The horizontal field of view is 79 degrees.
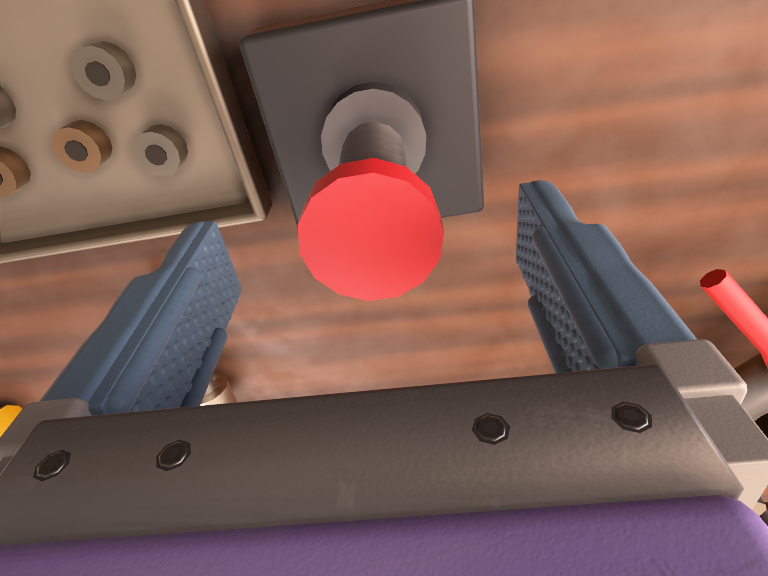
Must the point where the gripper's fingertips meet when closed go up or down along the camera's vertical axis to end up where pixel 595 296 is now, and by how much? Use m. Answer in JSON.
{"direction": "down", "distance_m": 0.017}

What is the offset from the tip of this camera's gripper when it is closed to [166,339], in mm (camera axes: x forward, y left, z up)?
(-46, 46, -28)

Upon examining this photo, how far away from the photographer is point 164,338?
10.6 centimetres

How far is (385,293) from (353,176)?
1.75 inches

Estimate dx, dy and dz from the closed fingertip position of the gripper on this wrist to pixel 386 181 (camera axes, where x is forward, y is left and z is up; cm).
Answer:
(-1.3, -0.5, 1.6)

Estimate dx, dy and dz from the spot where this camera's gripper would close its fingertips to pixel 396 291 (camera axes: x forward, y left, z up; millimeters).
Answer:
(11, -9, -17)

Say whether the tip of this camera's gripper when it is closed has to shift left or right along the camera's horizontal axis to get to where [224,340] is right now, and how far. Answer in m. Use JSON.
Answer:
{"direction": "left", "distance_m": 0.043}

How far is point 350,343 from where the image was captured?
0.376 m

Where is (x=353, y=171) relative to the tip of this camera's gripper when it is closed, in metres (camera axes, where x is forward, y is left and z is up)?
(-0.012, 0.005, 0.020)

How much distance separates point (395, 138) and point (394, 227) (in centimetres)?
7.1

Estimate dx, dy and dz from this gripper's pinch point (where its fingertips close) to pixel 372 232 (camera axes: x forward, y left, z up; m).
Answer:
(-0.003, -0.001, 0.002)

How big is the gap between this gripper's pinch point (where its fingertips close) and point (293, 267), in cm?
19.0

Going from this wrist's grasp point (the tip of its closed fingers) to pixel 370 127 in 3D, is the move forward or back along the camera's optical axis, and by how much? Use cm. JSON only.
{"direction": "forward", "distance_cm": 5.1}

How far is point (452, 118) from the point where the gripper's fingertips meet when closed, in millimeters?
115

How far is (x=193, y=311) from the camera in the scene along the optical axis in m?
0.126

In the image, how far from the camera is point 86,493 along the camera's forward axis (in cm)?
6.1

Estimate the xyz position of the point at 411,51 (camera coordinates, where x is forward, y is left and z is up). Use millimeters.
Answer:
(217, -13, 111)

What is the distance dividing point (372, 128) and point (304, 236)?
7.6 centimetres

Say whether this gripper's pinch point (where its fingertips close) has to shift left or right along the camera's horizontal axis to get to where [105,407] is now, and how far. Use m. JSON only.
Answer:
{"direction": "left", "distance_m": 0.049}

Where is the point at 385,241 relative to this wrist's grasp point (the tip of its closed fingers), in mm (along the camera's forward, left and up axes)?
(-1, -5, -1)
